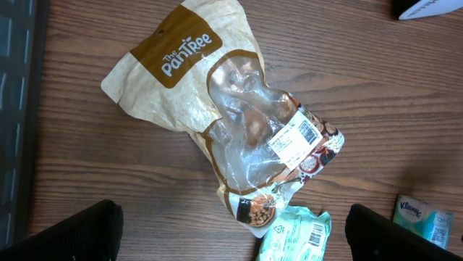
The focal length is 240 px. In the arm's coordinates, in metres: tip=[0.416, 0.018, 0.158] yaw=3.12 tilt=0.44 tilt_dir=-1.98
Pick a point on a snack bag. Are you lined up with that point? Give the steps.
Snack bag: pixel (185, 83)
Going straight down, the gripper lands at: (206, 158)
Offset right in the image ≈ -0.020 m
Offset up in the image ≈ 0.069 m
Image right, in the arm's axes = (cos(yaw), sin(yaw)) = (cos(3.12), sin(3.12)) = (-1.000, 0.022)
Image up, in the arm's axes = (-sin(yaw), cos(yaw)) = (-0.022, -1.000)
Move = offset right × image right + offset up × image up = -0.020 × (-1.000, 0.022) + 0.069 × (-0.022, -1.000) = (0.018, -0.069) m
Target = tip + move = (0.416, 0.018) + (0.018, -0.069) = (0.434, -0.051) m
Length of the move = √(0.018² + (-0.069)²) = 0.071 m
Lined up (within 0.02 m)? 0.071 ≥ 0.02, so no
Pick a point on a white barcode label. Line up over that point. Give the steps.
White barcode label: pixel (298, 138)
Going straight down, the gripper lands at: (206, 158)
Offset right in the image ≈ 0.090 m
Offset up in the image ≈ 0.020 m
Image right, in the arm's axes = (cos(yaw), sin(yaw)) = (cos(3.12), sin(3.12)) = (-1.000, 0.022)
Image up, in the arm's axes = (-sin(yaw), cos(yaw)) = (-0.022, -1.000)
Move = offset right × image right + offset up × image up = 0.090 × (-1.000, 0.022) + 0.020 × (-0.022, -1.000) = (-0.090, -0.018) m
Target = tip + move = (0.416, 0.018) + (-0.090, -0.018) = (0.326, 0.000) m
Length of the move = √((-0.090)² + (-0.018)²) = 0.092 m
Already lined up (within 0.02 m)? 0.092 ≥ 0.02, so no
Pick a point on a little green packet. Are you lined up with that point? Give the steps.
Little green packet: pixel (298, 233)
Going straight down, the gripper lands at: (206, 158)
Offset right in the image ≈ 0.102 m
Offset up in the image ≈ -0.086 m
Image right, in the arm's axes = (cos(yaw), sin(yaw)) = (cos(3.12), sin(3.12)) = (-1.000, 0.022)
Image up, in the arm's axes = (-sin(yaw), cos(yaw)) = (-0.022, -1.000)
Move = offset right × image right + offset up × image up = 0.102 × (-1.000, 0.022) + (-0.086) × (-0.022, -1.000) = (-0.100, 0.088) m
Target = tip + move = (0.416, 0.018) + (-0.100, 0.088) = (0.316, 0.106) m
Length of the move = √((-0.100)² + 0.088²) = 0.133 m
Lined up (within 0.02 m)? 0.133 ≥ 0.02, so no
